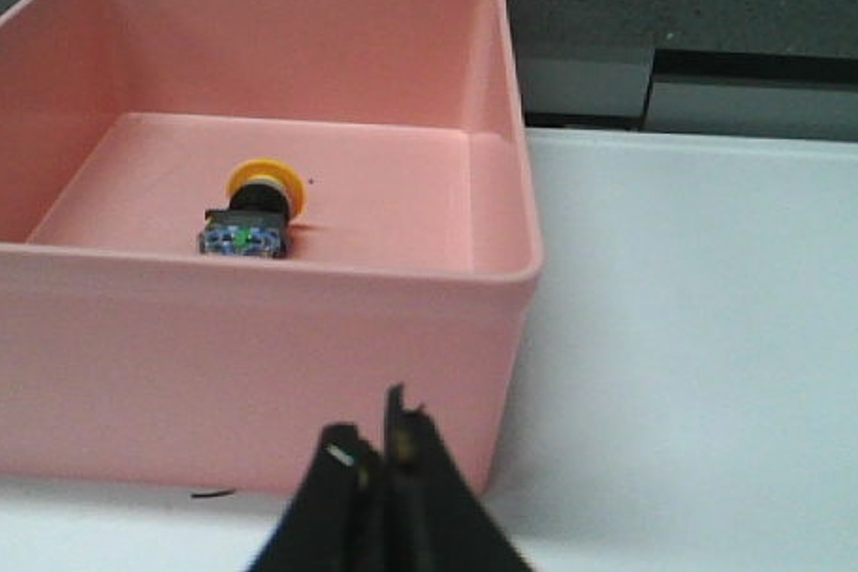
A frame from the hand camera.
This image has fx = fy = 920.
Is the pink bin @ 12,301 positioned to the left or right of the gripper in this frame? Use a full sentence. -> From the hand's current position, the pink bin @ 12,301 is to the left.
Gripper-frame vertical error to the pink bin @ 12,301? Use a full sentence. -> In the tool frame, the vertical correction needed to align with the pink bin @ 12,301 is 4.7 cm down.
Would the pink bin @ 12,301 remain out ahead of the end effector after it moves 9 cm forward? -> yes
